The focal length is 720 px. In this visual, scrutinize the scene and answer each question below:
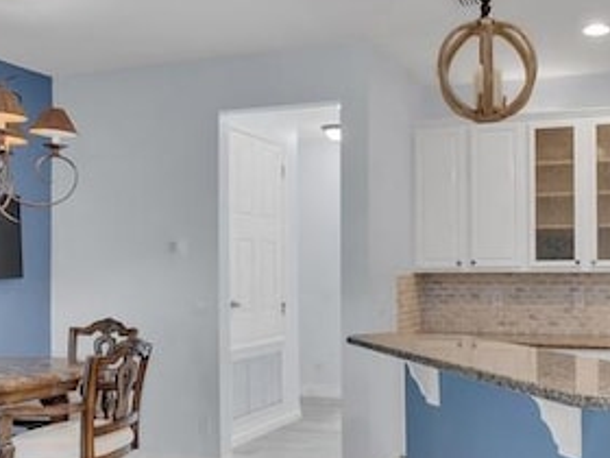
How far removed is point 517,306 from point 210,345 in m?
2.20

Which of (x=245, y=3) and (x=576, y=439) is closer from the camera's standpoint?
(x=576, y=439)

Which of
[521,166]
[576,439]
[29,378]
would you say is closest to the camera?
[576,439]

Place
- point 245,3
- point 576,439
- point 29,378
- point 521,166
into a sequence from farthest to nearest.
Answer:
point 521,166, point 245,3, point 29,378, point 576,439

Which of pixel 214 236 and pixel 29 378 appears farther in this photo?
pixel 214 236

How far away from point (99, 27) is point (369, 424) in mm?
2839

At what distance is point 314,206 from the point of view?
7848 millimetres

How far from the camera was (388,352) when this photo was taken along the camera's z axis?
254 centimetres

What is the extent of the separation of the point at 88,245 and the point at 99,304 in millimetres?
431

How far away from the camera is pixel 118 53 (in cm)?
507

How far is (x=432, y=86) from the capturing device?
560 cm

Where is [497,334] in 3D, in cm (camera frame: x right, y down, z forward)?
(143, 79, 516)

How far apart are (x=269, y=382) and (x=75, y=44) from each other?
304cm

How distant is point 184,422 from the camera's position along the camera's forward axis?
510cm

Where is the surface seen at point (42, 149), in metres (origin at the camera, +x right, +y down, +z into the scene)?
(-1.83, -0.56, 5.69)

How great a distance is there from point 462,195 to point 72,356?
8.73 ft

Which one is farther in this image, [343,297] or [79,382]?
[343,297]

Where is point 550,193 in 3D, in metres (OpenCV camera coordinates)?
(1.69, -0.25, 4.77)

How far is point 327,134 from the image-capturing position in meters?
7.14

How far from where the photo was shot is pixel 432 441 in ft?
9.23

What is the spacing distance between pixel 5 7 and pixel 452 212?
290 cm

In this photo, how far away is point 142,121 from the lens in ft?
17.6

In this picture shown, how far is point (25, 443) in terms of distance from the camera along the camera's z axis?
3.28 m
